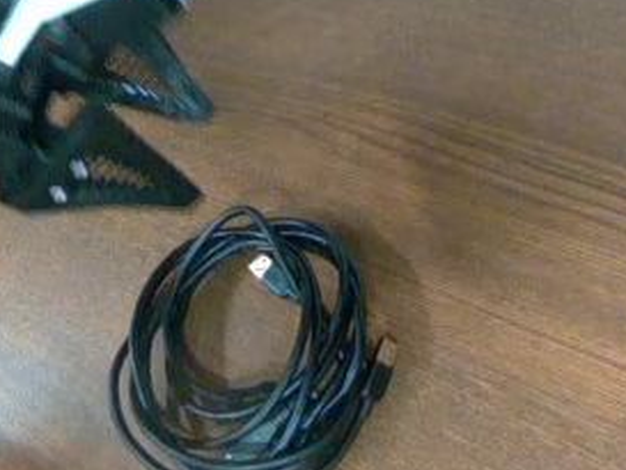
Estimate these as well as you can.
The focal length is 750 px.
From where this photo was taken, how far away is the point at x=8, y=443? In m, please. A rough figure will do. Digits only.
0.45

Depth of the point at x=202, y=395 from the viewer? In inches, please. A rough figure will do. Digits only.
16

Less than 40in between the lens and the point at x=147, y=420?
yep

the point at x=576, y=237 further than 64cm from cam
nope

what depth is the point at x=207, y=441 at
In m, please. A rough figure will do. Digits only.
0.39

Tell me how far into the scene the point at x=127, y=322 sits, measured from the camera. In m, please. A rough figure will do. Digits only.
0.46

